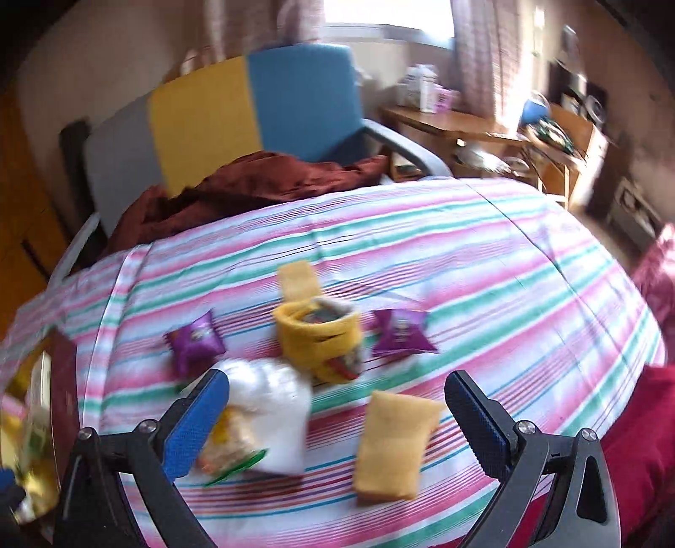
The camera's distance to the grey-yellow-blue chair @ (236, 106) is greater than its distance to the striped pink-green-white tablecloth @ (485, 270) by three hundred sixty-two millimetres.
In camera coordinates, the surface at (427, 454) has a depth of one hundred sixty-seven millimetres.
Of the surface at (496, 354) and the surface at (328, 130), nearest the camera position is the surface at (496, 354).
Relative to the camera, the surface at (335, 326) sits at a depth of one hundred eighty-three millimetres.
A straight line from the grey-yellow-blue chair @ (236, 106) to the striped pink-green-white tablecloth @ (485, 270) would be eight hundred seventy-nine millimetres long.
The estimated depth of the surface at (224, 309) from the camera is two hundred eighty millimetres.
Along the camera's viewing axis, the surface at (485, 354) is two hundred nineteen millimetres out.
